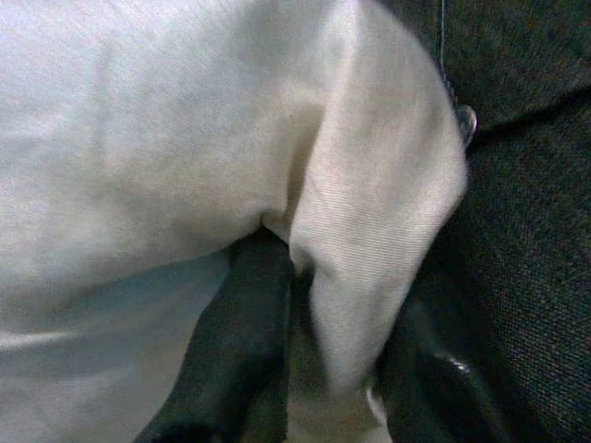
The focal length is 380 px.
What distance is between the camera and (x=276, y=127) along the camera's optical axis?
0.066m

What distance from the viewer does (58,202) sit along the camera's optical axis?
0.066 metres

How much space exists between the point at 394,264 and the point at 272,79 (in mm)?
39

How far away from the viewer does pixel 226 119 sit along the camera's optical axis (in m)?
0.065

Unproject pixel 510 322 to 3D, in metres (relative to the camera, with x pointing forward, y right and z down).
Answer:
(0.082, 0.046, 0.023)

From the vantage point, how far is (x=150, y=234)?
6.7cm

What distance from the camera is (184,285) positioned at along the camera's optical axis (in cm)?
7.8

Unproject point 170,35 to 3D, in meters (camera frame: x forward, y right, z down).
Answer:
(0.063, -0.021, -0.031)

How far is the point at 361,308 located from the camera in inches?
2.45

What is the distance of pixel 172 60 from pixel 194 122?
0.43 inches

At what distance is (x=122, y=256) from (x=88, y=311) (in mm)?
20

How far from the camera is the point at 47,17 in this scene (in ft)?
0.216

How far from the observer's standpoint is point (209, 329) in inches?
2.36

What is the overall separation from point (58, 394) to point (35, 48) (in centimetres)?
7.7

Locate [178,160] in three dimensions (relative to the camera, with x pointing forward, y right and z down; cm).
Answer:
(6.4, -2.0, -1.0)

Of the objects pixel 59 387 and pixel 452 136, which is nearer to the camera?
pixel 452 136

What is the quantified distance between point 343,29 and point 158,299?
64 mm

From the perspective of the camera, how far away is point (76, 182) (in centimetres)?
6.5

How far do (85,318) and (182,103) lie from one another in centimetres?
5.0

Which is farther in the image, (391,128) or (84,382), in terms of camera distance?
(84,382)
